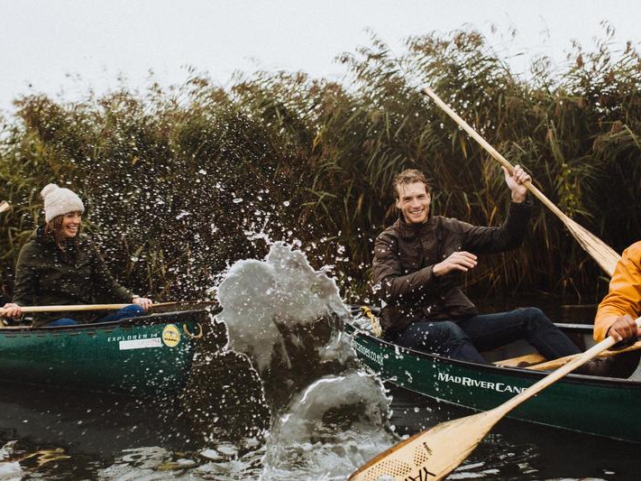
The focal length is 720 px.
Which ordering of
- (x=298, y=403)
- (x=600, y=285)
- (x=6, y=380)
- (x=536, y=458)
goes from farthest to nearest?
(x=600, y=285)
(x=6, y=380)
(x=298, y=403)
(x=536, y=458)

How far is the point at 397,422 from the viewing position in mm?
4095

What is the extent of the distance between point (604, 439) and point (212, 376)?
2.66 meters

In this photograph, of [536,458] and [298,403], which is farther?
[298,403]

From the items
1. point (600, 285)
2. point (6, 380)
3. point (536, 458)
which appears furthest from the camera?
point (600, 285)

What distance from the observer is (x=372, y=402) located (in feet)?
14.5

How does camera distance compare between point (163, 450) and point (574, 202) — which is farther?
point (574, 202)

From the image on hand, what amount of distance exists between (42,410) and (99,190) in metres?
3.41

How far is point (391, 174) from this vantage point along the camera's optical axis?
266 inches

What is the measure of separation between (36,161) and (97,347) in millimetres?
3640

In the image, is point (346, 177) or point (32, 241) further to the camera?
point (346, 177)

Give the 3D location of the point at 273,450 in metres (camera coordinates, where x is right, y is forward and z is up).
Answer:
(-0.23, 3.58, -1.04)

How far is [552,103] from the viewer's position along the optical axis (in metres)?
6.62

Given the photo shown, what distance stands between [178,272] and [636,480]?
5142 millimetres

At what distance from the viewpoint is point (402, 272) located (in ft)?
13.9

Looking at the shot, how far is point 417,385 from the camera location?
14.3 feet

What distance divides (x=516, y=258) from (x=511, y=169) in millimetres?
2308

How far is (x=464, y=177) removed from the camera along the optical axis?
6.76 metres

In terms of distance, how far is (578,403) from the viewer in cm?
353

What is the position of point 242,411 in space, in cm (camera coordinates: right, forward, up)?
(-46, 427, -101)

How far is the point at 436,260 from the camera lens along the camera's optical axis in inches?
166

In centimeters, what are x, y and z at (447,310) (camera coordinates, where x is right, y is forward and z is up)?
(74, 421, -41)

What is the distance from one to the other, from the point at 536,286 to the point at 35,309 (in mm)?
4372
